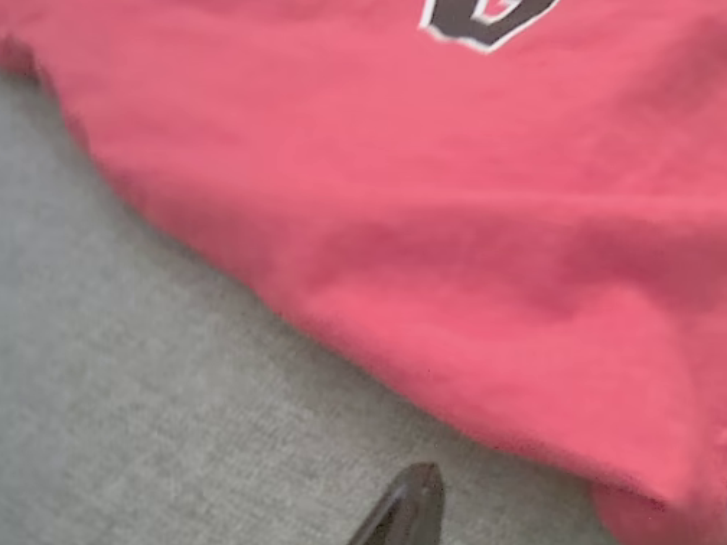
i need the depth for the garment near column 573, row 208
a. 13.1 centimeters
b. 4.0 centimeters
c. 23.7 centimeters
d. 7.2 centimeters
a. 13.1 centimeters
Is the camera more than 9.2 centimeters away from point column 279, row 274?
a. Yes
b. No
a. Yes
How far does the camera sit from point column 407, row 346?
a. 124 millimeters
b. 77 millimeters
a. 124 millimeters
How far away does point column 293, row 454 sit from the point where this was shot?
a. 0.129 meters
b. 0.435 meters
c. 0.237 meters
a. 0.129 meters
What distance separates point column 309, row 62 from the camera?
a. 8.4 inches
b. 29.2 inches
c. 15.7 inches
a. 8.4 inches
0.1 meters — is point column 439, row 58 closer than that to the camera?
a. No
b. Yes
a. No
